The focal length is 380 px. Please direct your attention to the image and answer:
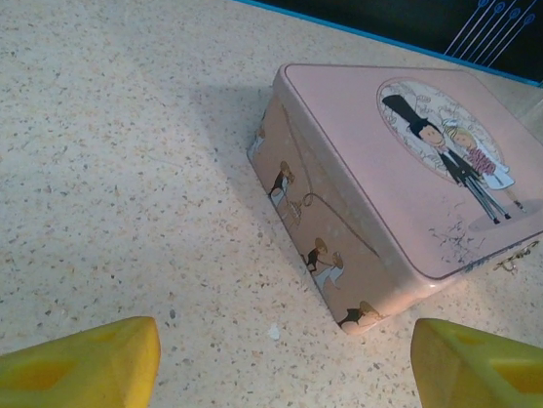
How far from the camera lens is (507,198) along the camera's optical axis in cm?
26.4

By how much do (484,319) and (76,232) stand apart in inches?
12.30

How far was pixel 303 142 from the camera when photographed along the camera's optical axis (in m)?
0.250

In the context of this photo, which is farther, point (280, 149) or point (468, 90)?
point (468, 90)

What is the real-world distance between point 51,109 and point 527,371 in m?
0.314

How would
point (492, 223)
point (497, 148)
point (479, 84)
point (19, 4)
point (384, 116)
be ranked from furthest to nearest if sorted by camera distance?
point (479, 84)
point (19, 4)
point (497, 148)
point (384, 116)
point (492, 223)

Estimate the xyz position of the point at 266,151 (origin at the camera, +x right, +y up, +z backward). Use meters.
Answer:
(-0.004, 0.040, -0.292)

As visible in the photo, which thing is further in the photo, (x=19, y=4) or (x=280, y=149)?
(x=19, y=4)

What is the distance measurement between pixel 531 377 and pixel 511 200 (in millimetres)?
234

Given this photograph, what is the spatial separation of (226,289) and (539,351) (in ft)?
0.634

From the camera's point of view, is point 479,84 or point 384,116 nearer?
point 384,116

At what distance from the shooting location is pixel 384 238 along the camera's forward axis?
0.203 metres

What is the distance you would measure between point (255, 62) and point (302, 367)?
31.2 cm

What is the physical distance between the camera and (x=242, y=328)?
0.233 m

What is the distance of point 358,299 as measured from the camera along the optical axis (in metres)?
0.234

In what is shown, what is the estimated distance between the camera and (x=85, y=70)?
31.5 cm

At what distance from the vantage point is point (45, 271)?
0.213 meters

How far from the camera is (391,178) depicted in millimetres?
232

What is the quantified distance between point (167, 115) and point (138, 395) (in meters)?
0.267

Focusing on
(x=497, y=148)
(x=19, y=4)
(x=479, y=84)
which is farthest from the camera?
(x=479, y=84)

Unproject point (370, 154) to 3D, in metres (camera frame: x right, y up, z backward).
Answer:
(0.063, 0.031, -0.237)

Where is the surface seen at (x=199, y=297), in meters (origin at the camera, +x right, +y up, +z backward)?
(-0.044, -0.057, -0.235)

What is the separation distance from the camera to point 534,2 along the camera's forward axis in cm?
60.6
